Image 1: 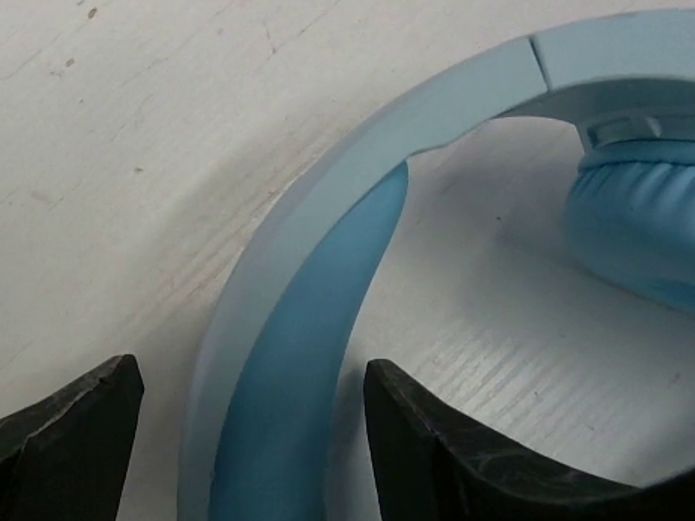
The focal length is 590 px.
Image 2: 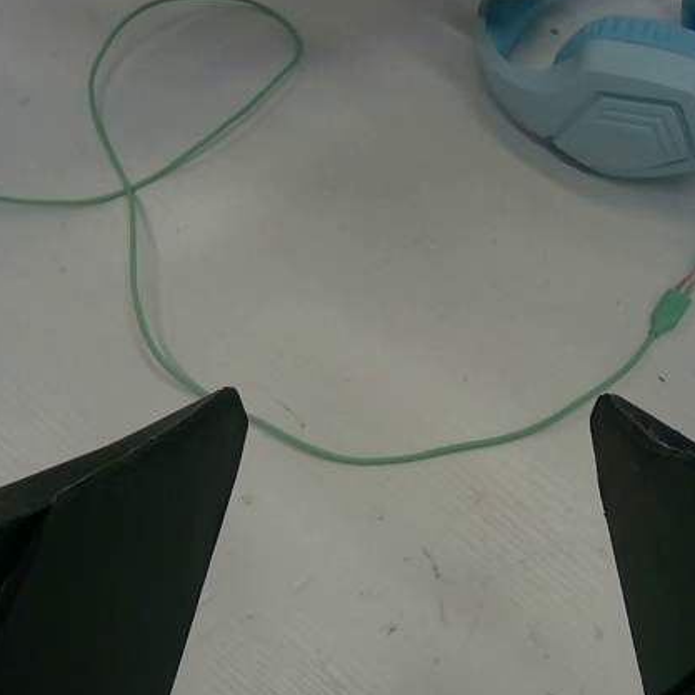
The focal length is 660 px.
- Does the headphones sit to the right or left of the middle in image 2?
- right
